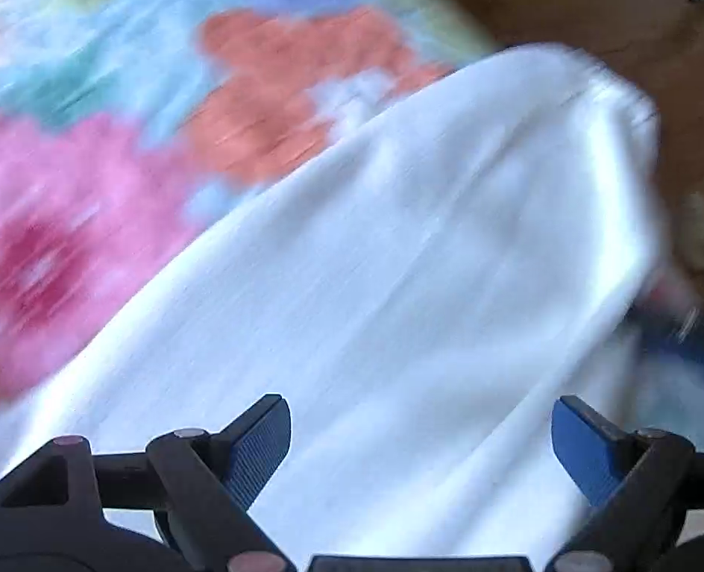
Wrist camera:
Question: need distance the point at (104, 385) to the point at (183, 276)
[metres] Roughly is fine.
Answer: Close to 0.05 metres.

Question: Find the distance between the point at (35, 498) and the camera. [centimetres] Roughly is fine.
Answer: Its depth is about 8 centimetres.

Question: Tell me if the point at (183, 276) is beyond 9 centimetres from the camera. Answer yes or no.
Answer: Yes.

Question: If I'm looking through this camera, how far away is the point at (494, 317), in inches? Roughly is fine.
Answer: Somewhere near 9 inches.

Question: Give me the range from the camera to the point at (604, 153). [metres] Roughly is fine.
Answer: 0.26 metres or so.

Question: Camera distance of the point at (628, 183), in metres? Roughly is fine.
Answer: The point at (628, 183) sits about 0.25 metres away.

